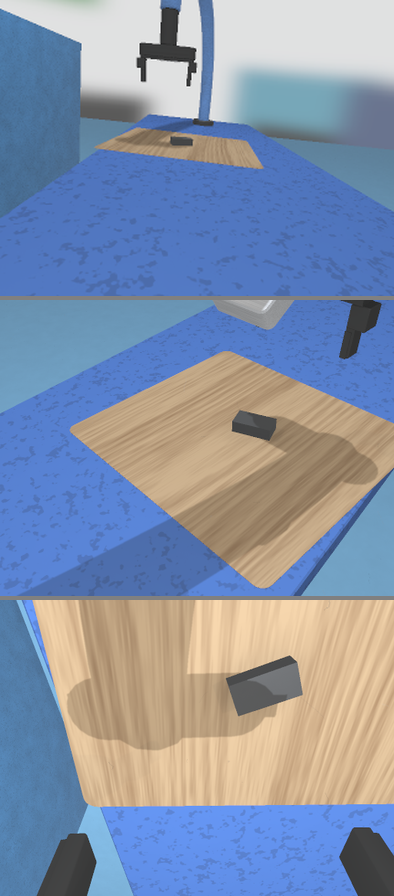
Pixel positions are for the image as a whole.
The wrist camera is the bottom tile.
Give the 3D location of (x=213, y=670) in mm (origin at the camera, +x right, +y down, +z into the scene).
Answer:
(13, -64, 227)

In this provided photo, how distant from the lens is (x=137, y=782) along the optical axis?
292mm

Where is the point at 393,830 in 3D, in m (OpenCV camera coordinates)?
(0.242, 0.102, 0.356)

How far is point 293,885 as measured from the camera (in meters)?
0.418

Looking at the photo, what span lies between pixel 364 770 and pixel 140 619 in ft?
0.866

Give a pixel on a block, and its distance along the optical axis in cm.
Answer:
(265, 686), 21.8 cm

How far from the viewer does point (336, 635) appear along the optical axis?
21.5cm

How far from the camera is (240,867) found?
1.270 feet

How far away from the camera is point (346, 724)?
0.861ft

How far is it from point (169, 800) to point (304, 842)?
185mm

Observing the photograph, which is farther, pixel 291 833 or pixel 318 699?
pixel 291 833

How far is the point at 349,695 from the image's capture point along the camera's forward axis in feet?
0.804

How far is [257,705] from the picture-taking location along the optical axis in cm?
22.7

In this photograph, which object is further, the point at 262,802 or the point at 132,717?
the point at 262,802

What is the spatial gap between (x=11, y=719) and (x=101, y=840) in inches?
31.45

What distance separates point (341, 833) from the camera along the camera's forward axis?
355 millimetres

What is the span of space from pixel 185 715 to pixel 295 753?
0.117 metres
